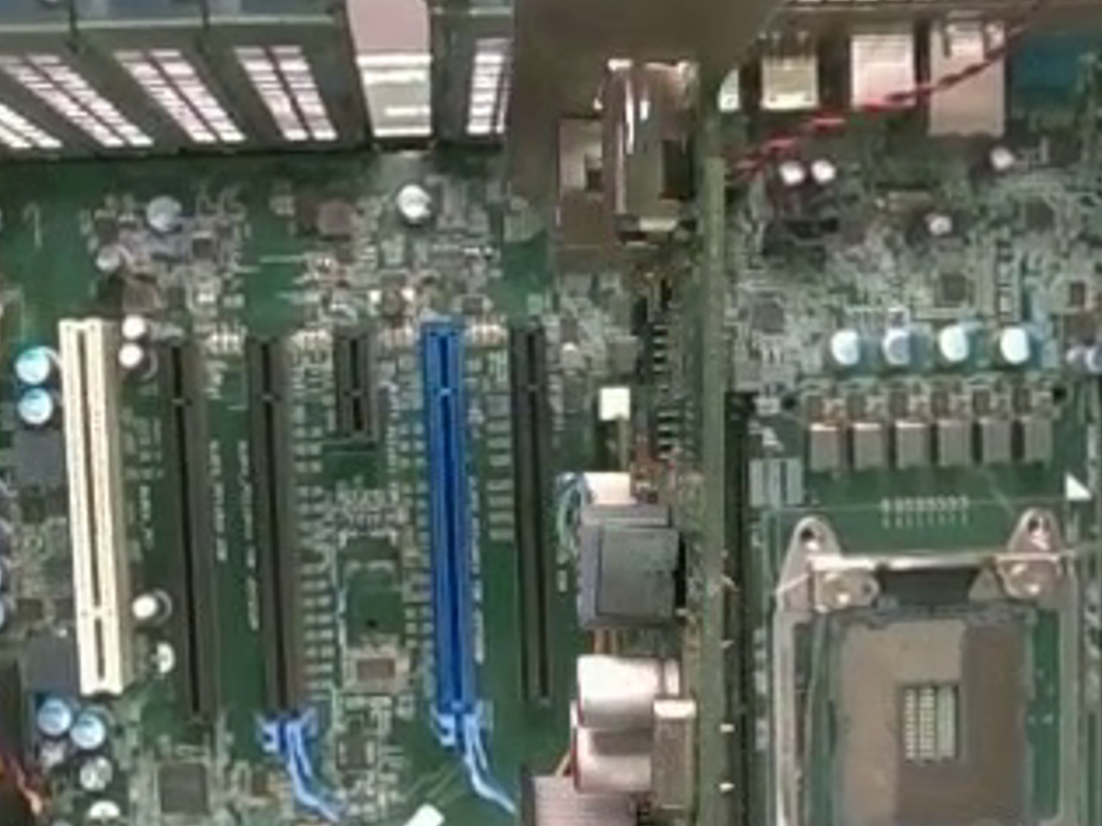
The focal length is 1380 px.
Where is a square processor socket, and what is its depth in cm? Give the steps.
Pixel: (921, 743)
Endpoints: (830, 729), (1026, 729)
Apparent size = 1026 - 830 = 196 px
Actual size: about 4.9 cm
Depth = focal length * actual size / apparent size = 1380 * 4.9 / 196 = 34.5 cm
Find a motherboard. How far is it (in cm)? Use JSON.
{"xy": [386, 505], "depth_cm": 32.7}
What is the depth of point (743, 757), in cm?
33.4
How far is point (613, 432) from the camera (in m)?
0.313
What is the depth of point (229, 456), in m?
0.325
